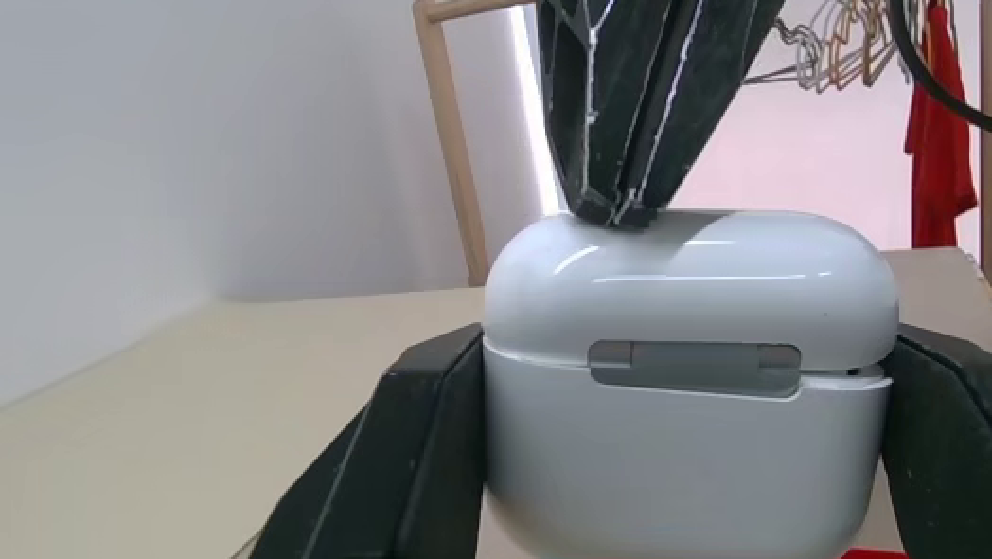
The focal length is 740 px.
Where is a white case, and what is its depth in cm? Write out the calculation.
Pixel: (654, 476)
Endpoints: (487, 396), (886, 396)
Span in the image = 886 - 487 = 399 px
Actual span ≈ 4.7 cm
Distance = focal length * actual span / span in the image = 740 * 4.7 / 399 = 8.7 cm
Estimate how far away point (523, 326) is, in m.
0.084
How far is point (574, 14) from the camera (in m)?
0.090
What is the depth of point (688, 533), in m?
0.090
